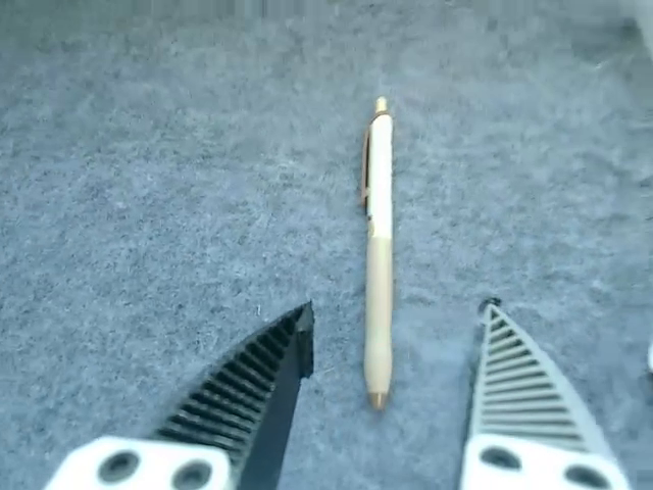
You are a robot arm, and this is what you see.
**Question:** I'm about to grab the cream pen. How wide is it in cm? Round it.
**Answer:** 1 centimetre.

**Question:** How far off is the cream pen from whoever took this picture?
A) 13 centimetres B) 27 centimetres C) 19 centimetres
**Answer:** C

